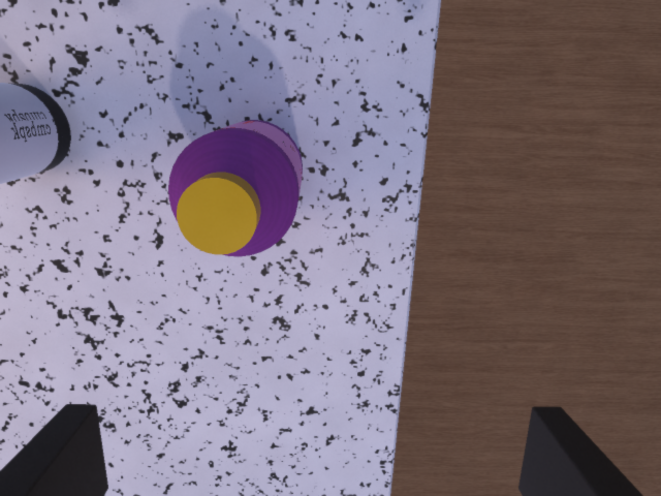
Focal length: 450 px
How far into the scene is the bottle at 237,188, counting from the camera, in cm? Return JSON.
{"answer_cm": 16.6}
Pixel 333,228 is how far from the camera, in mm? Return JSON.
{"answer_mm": 301}
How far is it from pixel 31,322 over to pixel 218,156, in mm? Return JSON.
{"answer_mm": 227}
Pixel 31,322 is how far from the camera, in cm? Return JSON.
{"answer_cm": 31.5}
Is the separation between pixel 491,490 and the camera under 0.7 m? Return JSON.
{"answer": false}
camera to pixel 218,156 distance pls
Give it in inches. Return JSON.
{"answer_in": 7.3}
